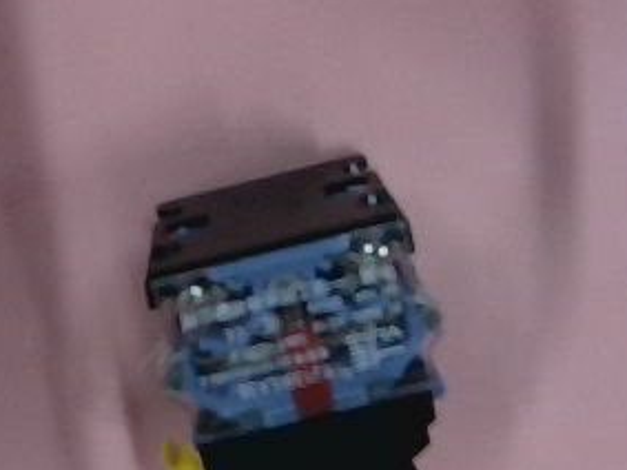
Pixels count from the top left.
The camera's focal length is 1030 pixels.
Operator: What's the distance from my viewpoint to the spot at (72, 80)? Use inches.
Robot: 5.6 inches
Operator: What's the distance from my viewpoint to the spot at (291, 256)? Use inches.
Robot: 5.1 inches
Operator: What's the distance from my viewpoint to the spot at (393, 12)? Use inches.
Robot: 5.7 inches
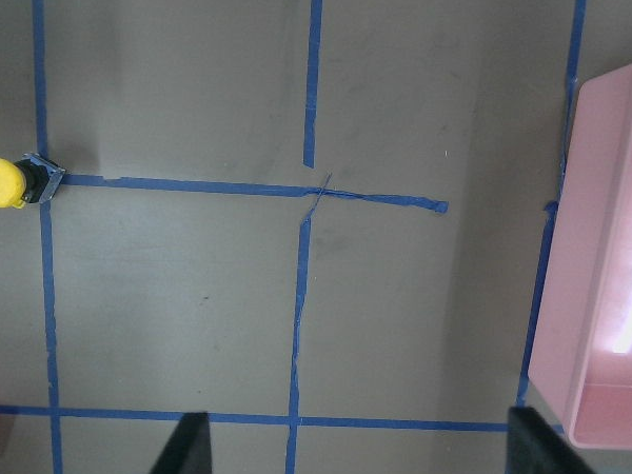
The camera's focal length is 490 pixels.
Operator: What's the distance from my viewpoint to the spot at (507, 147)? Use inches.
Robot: 17.9 inches
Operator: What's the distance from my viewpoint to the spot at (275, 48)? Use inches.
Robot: 17.1 inches
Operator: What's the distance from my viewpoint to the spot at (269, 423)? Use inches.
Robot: 19.7 inches
